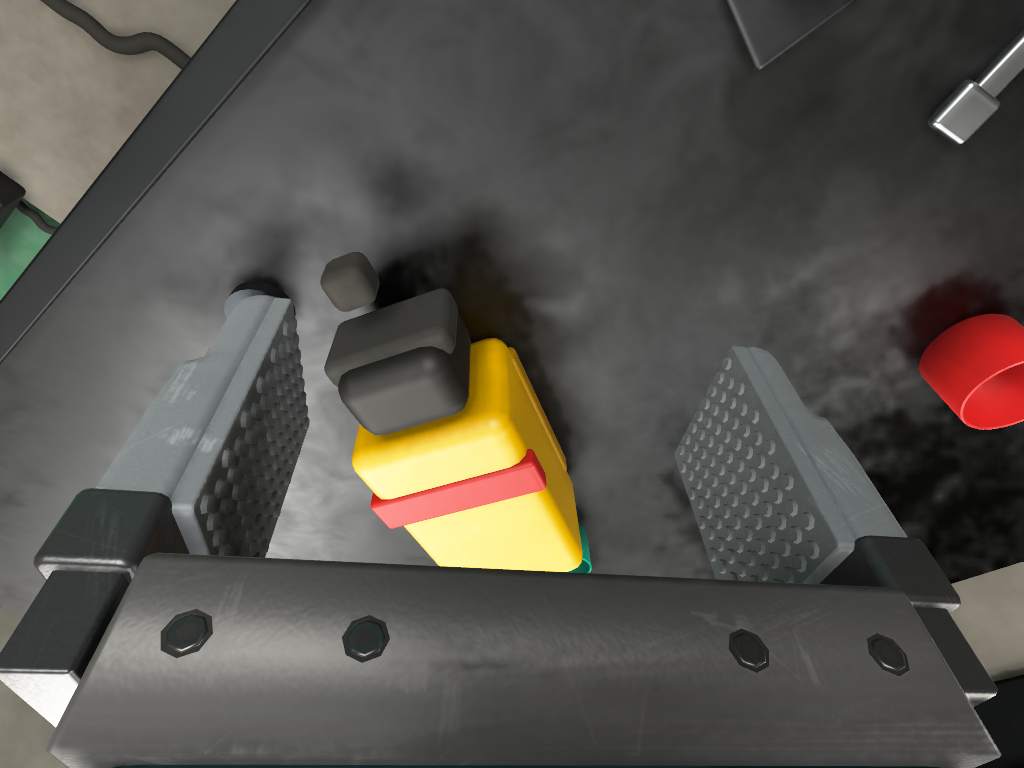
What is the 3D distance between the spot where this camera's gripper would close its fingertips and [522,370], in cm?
34.5

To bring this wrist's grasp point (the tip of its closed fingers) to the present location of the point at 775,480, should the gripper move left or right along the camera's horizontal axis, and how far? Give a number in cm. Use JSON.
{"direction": "right", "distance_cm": 5.0}

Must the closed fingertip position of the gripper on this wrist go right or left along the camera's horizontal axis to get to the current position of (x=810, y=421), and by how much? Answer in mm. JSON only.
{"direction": "right", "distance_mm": 59}

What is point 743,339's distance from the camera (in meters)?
0.479

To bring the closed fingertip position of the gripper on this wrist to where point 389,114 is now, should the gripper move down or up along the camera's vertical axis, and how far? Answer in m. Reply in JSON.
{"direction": "up", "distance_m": 0.171}

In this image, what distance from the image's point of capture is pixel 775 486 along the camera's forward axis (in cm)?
10.4

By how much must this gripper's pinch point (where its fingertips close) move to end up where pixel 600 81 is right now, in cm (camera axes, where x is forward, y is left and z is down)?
(20.9, -5.5, -18.7)

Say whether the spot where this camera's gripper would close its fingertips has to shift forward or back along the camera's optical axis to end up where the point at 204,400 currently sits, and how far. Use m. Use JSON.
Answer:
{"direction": "back", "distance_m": 0.044}

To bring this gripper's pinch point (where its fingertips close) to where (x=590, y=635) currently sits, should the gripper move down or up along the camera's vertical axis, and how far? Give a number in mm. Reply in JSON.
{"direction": "down", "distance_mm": 28}

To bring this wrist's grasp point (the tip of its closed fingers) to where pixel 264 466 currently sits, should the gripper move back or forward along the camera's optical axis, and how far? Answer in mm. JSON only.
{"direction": "back", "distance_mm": 27}

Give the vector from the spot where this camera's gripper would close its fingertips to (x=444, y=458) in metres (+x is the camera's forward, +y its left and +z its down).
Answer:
(0.271, 0.049, 0.054)

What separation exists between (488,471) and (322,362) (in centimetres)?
18.1

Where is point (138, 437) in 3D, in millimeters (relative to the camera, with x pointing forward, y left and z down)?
(81, 55, 8)

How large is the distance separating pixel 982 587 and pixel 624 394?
3.867 ft

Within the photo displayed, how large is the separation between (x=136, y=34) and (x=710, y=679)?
128.7cm

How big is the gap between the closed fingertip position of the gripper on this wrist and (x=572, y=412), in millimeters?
405

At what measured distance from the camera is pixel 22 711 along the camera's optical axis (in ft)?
5.810

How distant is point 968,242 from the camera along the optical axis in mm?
424

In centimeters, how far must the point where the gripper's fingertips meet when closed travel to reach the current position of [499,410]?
26.2

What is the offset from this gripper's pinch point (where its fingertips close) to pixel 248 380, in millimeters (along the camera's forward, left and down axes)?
(-38, 44, -1)
